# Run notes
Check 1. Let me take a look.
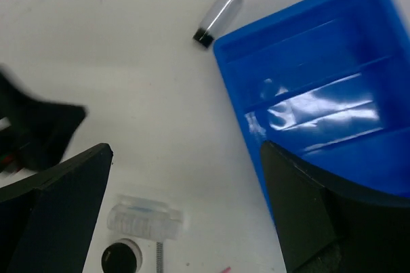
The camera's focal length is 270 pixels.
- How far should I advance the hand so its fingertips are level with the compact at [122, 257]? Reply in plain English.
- The compact at [122, 257] is 1.4 cm ahead.
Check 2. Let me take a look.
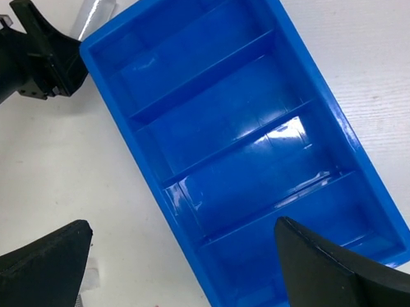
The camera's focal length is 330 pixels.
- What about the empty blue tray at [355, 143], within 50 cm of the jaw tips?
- Yes
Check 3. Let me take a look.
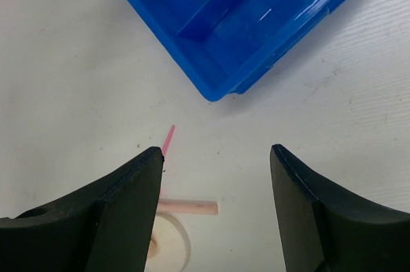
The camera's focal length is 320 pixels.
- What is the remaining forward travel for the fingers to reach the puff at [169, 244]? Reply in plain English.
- 5.4 cm along the approach axis.
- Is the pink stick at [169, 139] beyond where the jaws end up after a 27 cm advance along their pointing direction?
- No
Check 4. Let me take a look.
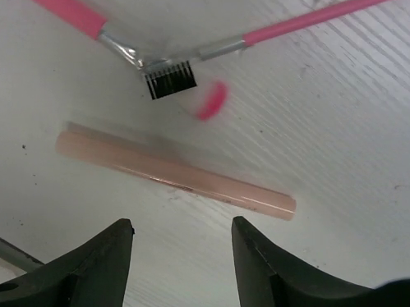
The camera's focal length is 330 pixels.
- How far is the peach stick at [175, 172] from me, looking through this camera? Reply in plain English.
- Its depth is about 17.3 cm.
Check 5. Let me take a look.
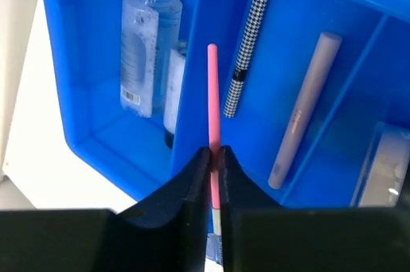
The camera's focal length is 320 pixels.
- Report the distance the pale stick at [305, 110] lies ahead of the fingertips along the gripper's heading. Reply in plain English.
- 4.9 cm along the approach axis.
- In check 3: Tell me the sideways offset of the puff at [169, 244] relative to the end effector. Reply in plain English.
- My estimate is 7.2 cm to the left.
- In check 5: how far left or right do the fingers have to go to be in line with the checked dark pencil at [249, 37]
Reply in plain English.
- For the checked dark pencil at [249, 37]: 2.0 cm to the right.
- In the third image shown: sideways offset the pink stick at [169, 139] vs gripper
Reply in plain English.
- Probably 7.1 cm to the left.
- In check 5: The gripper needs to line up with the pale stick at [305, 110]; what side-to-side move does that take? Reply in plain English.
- Best guess: 5.6 cm to the right.
